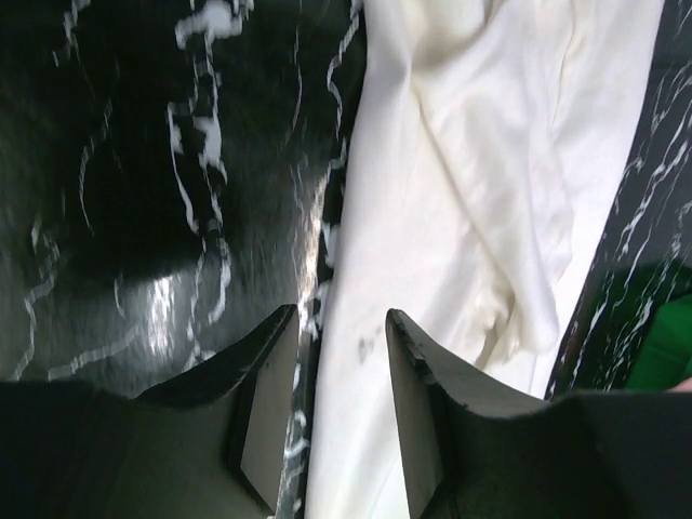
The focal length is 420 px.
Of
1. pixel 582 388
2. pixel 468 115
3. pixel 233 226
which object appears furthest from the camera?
pixel 582 388

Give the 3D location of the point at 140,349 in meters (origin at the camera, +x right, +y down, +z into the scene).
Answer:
(-0.081, 0.034, 0.164)

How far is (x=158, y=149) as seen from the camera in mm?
141

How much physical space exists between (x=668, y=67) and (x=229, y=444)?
1.274ft

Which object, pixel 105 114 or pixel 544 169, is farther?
pixel 544 169

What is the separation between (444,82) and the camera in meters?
0.175

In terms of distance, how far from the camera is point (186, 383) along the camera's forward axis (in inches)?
3.04

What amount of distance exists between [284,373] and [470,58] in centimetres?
14.6

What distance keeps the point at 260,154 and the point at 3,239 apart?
0.283ft

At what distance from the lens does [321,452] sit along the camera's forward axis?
0.243m

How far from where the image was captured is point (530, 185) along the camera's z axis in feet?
0.707

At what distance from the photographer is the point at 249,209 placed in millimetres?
167

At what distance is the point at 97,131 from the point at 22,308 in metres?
0.063

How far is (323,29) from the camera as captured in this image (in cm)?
15.7

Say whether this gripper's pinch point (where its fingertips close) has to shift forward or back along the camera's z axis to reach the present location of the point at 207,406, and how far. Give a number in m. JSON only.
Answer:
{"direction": "back", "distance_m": 0.091}

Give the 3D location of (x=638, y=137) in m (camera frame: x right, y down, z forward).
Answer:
(0.222, -0.096, 0.318)

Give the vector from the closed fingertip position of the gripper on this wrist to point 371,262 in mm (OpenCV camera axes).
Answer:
(14, -20, 58)

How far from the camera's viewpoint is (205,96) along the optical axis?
0.470 ft

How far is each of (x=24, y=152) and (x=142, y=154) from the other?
32 millimetres

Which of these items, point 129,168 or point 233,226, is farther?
point 233,226

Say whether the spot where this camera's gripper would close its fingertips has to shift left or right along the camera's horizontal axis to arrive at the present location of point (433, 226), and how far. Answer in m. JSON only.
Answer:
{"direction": "right", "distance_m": 0.047}

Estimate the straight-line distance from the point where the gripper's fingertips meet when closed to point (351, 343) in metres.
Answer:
0.074

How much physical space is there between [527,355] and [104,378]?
279mm

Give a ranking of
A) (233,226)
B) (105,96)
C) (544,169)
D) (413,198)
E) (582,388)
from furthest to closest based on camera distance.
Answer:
1. (582,388)
2. (544,169)
3. (413,198)
4. (233,226)
5. (105,96)

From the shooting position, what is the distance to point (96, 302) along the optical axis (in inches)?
5.84

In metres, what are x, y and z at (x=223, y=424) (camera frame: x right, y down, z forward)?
(-0.018, 0.023, 0.061)

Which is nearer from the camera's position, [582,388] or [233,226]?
[233,226]
